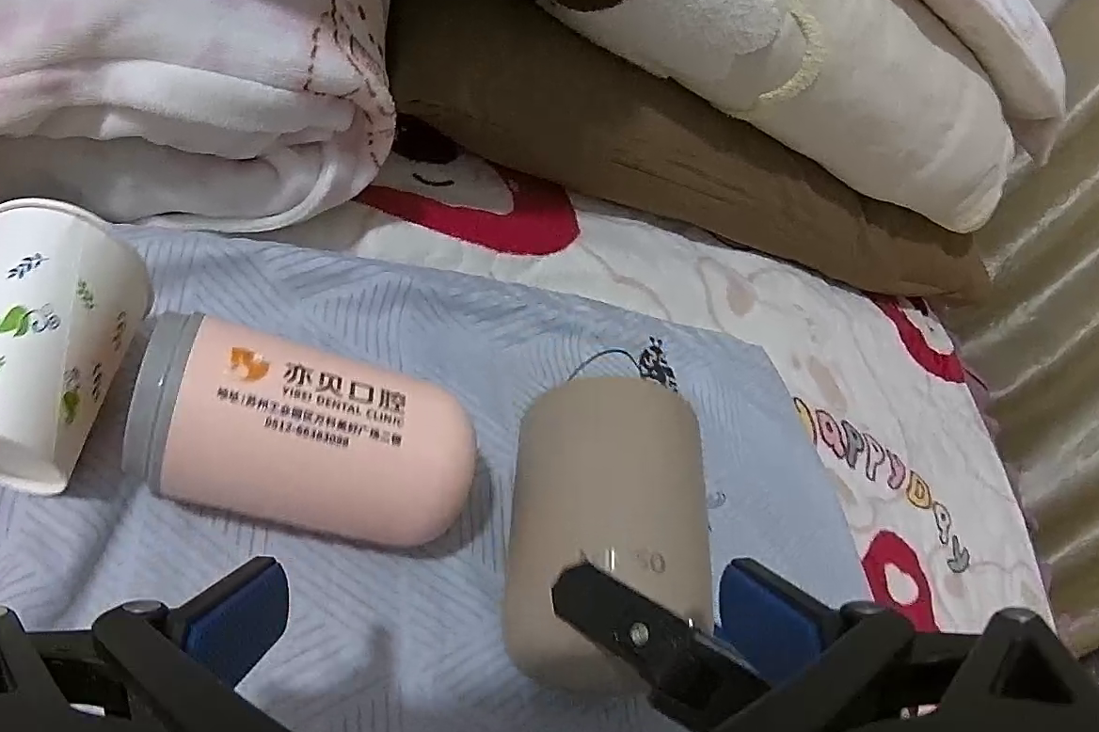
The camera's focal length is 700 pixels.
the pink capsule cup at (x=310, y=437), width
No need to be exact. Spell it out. Six centimetres
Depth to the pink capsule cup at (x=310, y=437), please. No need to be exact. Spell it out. Twenty-one centimetres
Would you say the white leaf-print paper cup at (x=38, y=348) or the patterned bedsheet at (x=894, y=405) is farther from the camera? The patterned bedsheet
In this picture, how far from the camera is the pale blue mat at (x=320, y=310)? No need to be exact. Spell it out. Thirty-one centimetres
